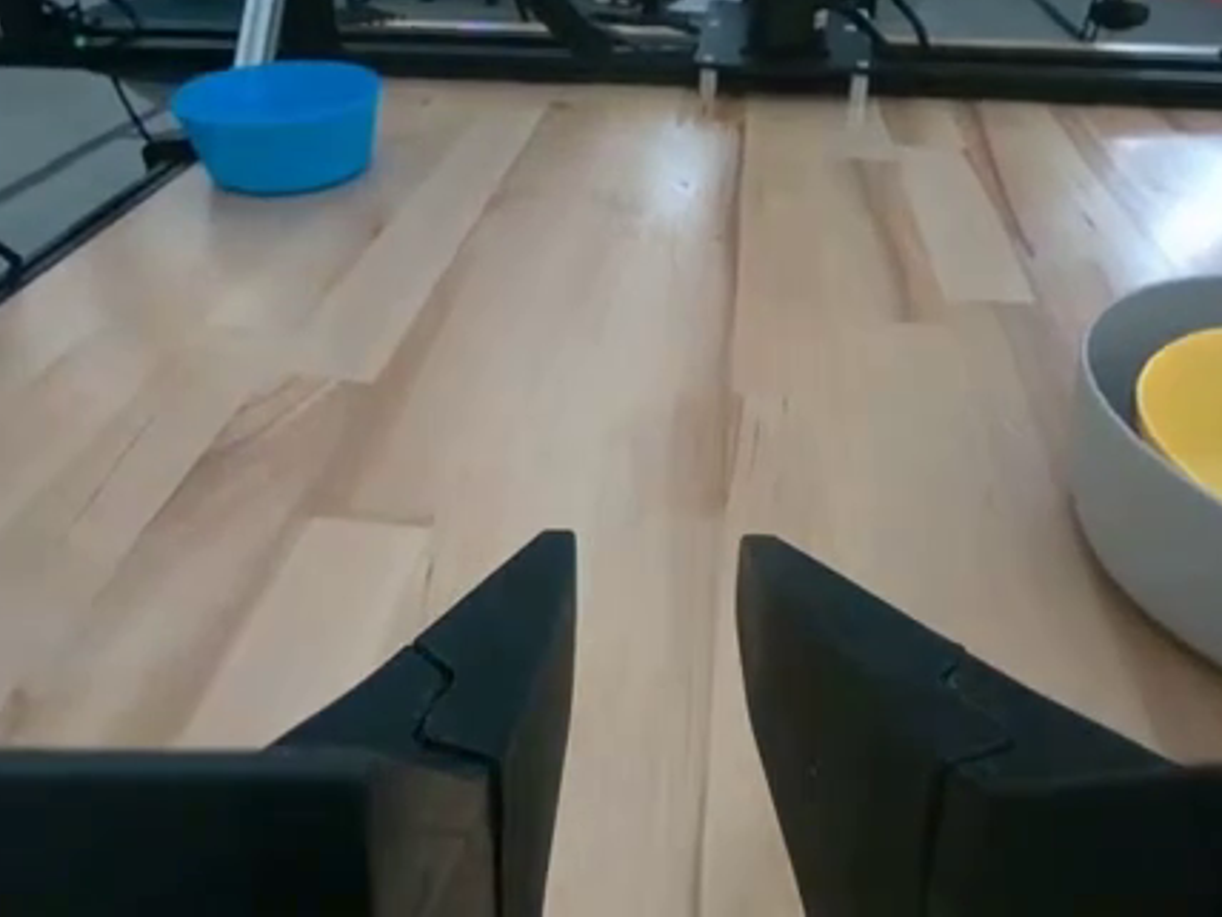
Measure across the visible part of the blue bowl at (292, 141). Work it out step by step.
True size ≈ 10.1 cm
Edges: (192, 141), (375, 115)
Size in the image = √((375 - 192)² + (141 - 115)²) = 185 px
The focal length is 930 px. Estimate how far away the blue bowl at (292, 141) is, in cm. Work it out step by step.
Distance from the camera = focal length · true size / size in the image = 930 · 10.1 / 185 = 50.8 cm
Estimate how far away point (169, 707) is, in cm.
24.8
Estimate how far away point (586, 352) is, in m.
0.388
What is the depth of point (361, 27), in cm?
72.9
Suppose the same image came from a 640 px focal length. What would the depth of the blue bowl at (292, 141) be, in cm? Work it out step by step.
Distance from the camera = focal length · true size / size in the image = 640 · 10.1 / 185 = 34.9 cm
